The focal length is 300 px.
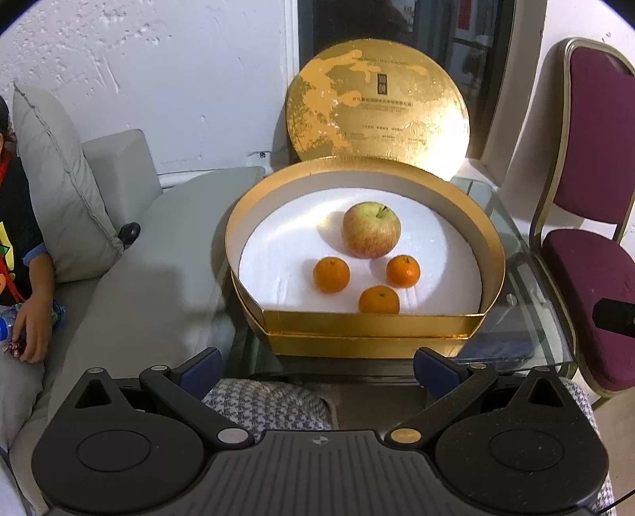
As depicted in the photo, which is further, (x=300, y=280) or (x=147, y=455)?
(x=300, y=280)

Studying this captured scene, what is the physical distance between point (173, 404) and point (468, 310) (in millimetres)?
355

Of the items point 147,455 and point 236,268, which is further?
point 236,268

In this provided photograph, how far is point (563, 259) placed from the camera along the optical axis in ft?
1.47

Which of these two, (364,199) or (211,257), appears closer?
(211,257)

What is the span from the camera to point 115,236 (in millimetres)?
474

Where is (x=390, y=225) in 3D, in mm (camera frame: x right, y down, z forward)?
(86, -67, 362)

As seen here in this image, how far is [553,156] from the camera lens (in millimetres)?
444

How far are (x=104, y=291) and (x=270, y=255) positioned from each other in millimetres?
284

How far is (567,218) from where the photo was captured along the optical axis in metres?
0.53

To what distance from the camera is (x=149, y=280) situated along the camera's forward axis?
1.257 ft

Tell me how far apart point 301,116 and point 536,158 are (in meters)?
0.53

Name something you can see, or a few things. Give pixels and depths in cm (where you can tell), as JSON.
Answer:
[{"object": "glass table", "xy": [528, 286]}, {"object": "apple", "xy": [371, 229], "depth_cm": 36.0}, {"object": "gold box", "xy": [368, 317], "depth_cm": 26.7}, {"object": "sofa cushion", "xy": [64, 186]}]

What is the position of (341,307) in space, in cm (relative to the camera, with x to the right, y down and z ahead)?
(2.3, 3.4, 34.5)

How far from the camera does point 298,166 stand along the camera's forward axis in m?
0.45

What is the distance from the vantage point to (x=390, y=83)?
467 mm

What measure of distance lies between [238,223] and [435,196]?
0.32m

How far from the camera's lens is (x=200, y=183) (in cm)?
53.8
